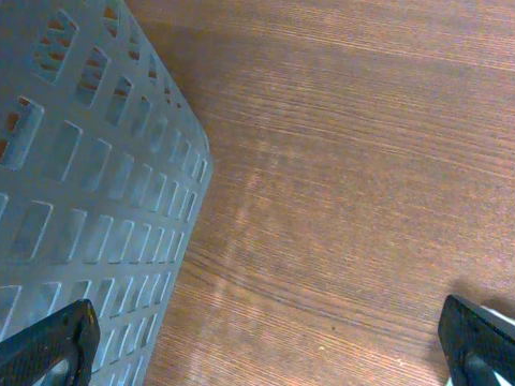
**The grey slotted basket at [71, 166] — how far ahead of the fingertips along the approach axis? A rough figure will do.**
approximately 0.08 meters

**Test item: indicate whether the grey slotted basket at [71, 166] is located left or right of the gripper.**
left

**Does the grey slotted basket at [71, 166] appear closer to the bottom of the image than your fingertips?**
no

